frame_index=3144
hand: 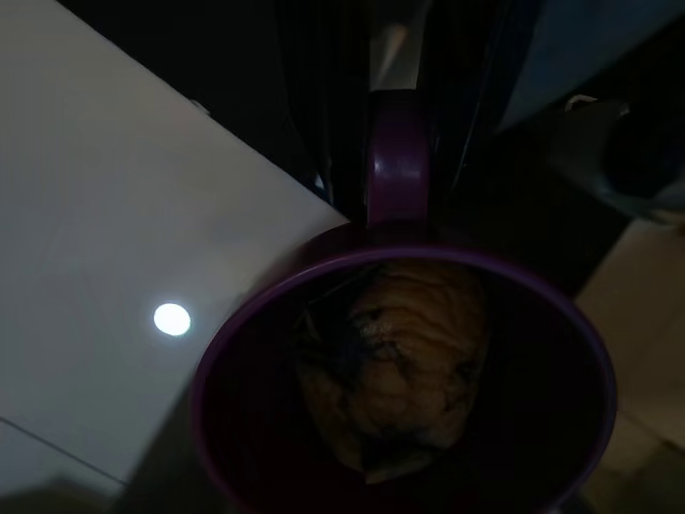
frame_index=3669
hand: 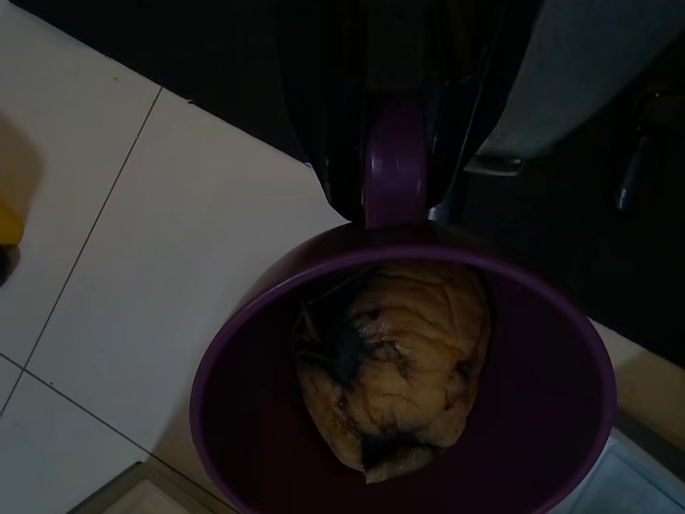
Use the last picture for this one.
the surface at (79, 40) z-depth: 28.5 in
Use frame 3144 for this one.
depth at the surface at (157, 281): 25.9 in
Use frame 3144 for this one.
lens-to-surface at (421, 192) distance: 3.1 in
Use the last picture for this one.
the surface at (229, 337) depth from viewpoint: 3.6 in
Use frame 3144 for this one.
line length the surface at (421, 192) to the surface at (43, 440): 32.1 in
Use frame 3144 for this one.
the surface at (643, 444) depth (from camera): 33.7 in
